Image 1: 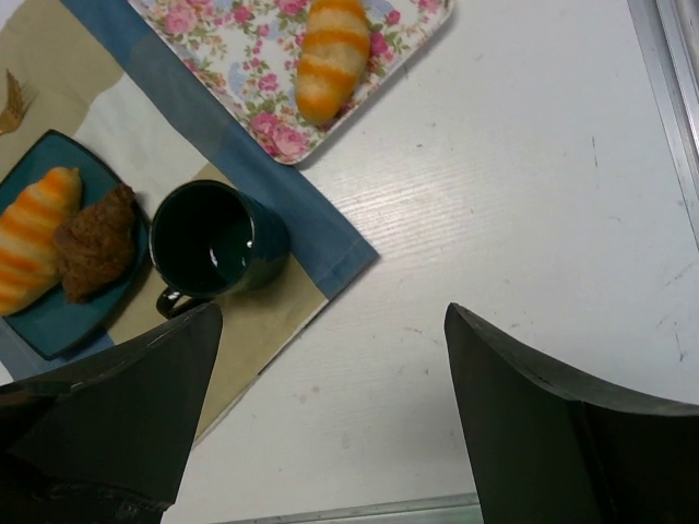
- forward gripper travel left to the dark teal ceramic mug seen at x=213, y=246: 7.3in.
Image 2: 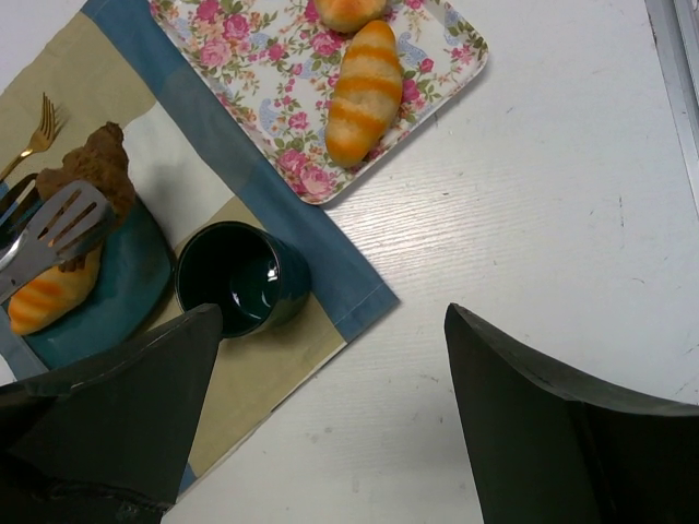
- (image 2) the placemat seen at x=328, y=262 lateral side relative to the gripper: Left.
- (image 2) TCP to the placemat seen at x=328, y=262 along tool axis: 6.6in.
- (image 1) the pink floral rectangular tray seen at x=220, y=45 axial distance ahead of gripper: 13.9in.
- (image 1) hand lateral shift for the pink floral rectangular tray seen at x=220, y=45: Left by 4.9in.
